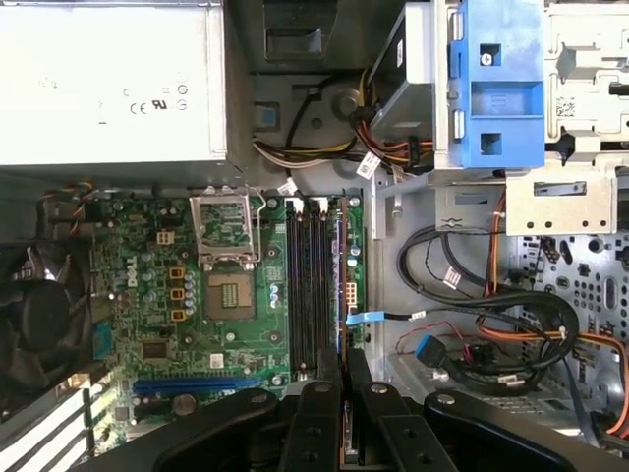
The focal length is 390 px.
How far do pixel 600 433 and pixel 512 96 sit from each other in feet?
0.661

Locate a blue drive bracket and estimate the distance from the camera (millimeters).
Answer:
(497, 83), 191 millimeters

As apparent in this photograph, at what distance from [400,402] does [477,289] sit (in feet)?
0.939

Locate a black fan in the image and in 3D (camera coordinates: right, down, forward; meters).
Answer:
(38, 315), at (-0.167, 0.045, 0.232)

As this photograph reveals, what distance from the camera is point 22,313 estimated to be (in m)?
0.219

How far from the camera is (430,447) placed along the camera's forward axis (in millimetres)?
79

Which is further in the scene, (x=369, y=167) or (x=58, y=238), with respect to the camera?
(x=369, y=167)

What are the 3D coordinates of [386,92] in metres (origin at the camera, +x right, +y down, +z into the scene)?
(0.045, -0.093, 0.246)

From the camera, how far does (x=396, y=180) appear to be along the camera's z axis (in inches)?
12.16

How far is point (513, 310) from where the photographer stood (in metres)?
0.376

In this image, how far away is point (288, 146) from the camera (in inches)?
13.30

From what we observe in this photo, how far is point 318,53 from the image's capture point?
0.649 ft

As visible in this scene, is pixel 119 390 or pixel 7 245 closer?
pixel 7 245

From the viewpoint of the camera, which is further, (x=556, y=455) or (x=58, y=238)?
(x=58, y=238)

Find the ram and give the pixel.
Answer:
(341, 285)

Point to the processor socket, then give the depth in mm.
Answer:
(230, 296), 341 mm

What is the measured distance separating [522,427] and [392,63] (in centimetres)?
20.2

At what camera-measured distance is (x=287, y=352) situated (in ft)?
1.142

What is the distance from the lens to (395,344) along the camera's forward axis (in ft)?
1.199

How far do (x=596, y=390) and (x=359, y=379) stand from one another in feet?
0.787

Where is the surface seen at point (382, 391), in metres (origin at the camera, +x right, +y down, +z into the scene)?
(0.019, 0.043, 0.109)
